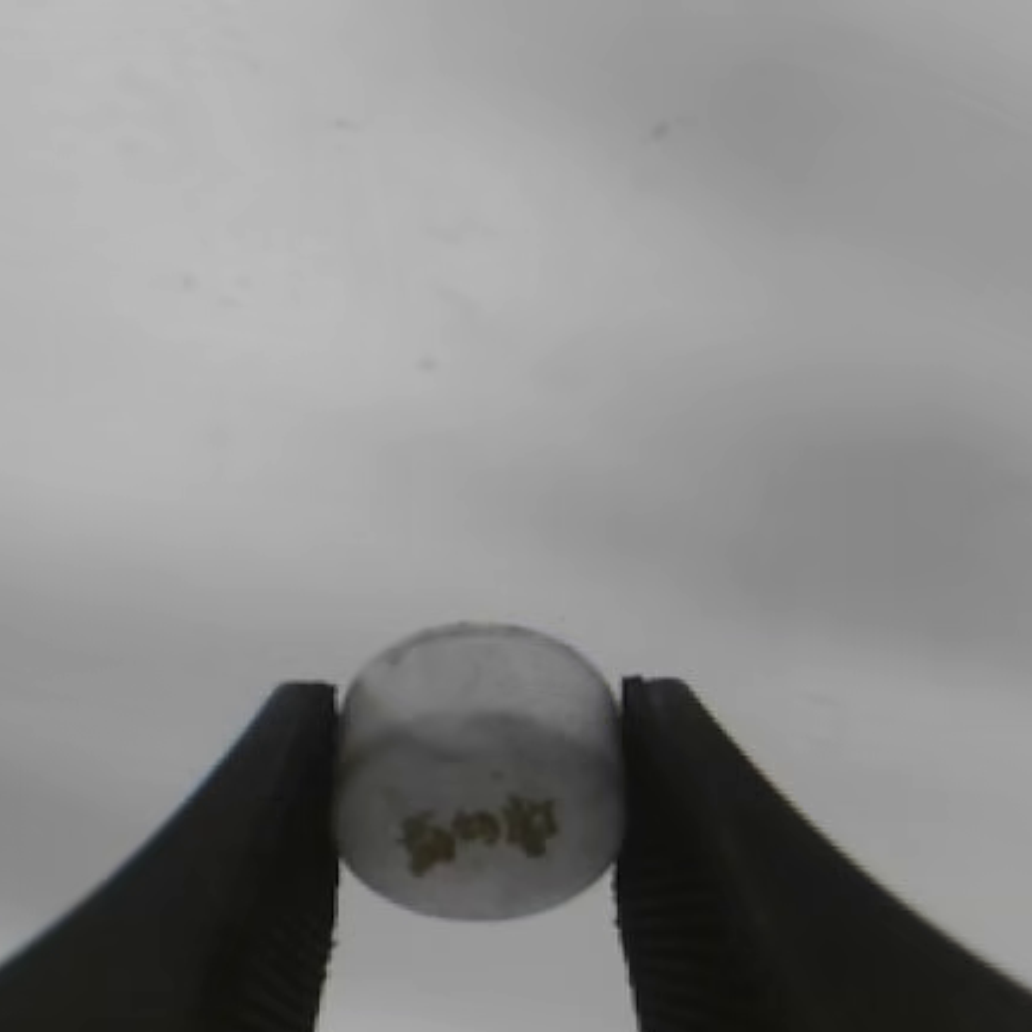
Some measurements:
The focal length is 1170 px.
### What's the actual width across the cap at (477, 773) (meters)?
about 0.027 meters

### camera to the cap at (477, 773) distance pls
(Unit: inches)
about 4.2 inches

